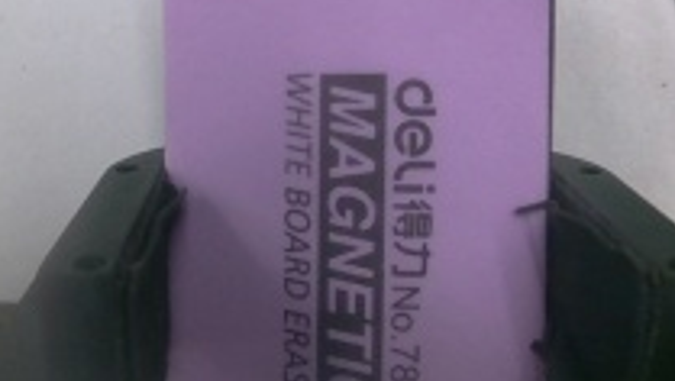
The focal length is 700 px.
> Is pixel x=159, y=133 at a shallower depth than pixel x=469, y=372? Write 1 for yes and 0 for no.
0
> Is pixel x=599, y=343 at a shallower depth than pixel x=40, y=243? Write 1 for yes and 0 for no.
1
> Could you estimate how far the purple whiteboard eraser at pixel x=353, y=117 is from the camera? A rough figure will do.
8 cm
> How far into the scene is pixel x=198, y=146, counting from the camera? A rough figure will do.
9 cm
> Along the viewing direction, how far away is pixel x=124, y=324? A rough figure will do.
7 cm
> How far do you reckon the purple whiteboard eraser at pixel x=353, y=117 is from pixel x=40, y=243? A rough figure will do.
8 cm
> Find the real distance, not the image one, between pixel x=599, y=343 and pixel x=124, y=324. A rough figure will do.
5 cm
